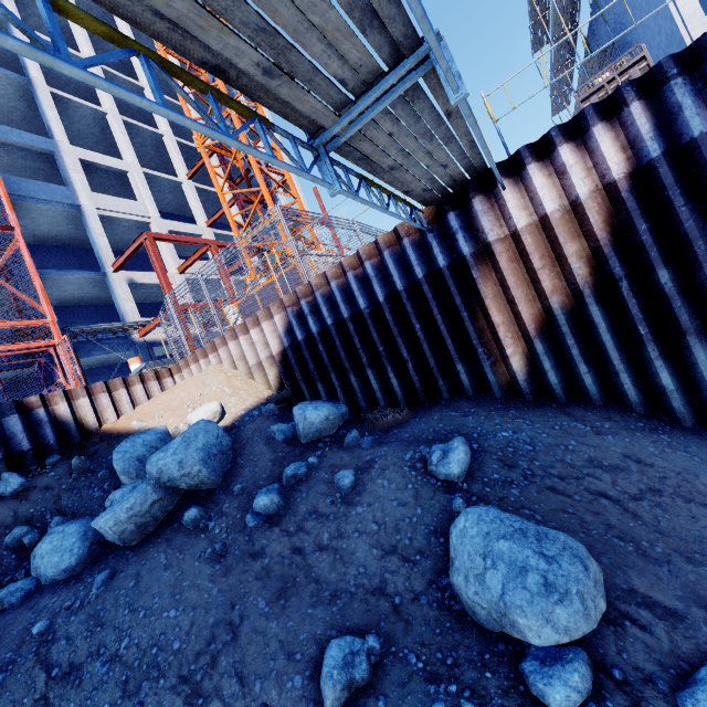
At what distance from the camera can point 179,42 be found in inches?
92.0

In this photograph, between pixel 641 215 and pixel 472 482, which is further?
pixel 641 215

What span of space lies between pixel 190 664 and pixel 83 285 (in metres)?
21.7

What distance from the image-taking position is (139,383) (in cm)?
1102

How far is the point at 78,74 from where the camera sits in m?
1.78

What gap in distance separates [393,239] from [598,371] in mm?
4647

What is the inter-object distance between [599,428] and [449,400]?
8.52ft

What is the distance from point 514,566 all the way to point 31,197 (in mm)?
25121

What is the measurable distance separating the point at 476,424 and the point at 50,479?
31.2 ft

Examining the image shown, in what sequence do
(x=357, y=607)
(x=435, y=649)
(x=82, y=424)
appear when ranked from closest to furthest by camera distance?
1. (x=435, y=649)
2. (x=357, y=607)
3. (x=82, y=424)

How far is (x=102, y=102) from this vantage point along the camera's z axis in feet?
77.7

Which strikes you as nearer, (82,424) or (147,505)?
(147,505)

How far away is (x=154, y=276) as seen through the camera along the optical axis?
2188cm

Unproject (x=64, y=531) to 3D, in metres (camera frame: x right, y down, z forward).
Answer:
(-5.28, 3.26, 6.46)

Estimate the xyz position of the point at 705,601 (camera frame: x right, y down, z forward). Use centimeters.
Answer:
(355, 250, 357)

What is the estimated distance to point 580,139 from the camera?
5.83 meters

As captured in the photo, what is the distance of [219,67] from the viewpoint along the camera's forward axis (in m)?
2.62

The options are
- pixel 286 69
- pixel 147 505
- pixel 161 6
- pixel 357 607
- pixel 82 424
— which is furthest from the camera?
pixel 82 424

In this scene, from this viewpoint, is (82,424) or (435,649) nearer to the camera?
(435,649)

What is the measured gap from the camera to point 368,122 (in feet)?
12.7

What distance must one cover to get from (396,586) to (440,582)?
52 centimetres

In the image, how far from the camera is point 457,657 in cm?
339

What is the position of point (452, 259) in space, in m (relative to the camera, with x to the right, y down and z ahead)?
(1.99, -1.90, 7.10)
